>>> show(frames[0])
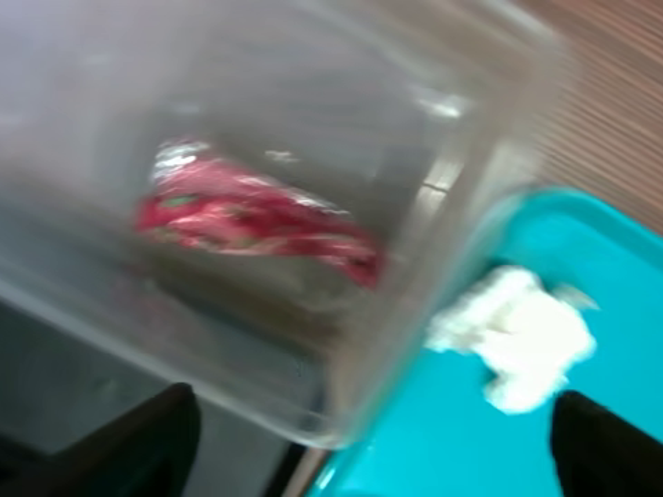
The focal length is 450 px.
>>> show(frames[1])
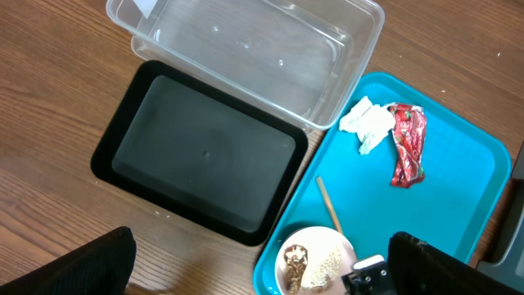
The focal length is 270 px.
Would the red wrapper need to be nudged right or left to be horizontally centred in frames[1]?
Left.
